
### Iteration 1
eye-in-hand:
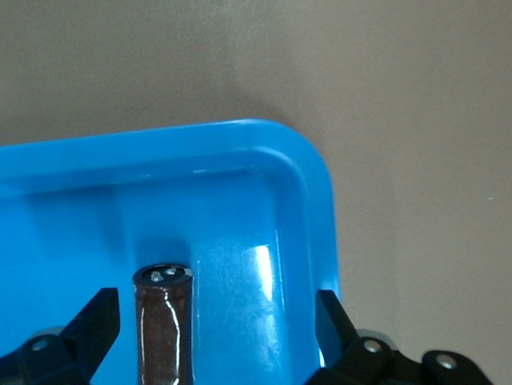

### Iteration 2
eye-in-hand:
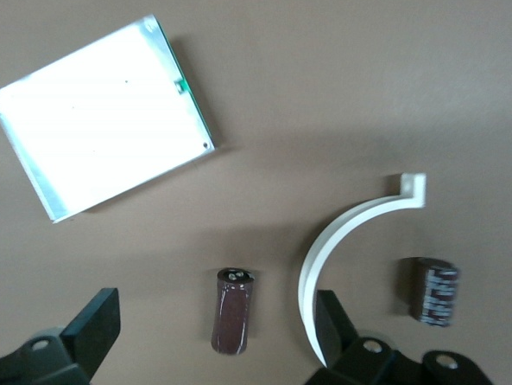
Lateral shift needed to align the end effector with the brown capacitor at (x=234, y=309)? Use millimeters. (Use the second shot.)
Right by 7mm
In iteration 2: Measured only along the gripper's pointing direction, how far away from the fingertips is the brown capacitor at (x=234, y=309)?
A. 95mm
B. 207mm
A.
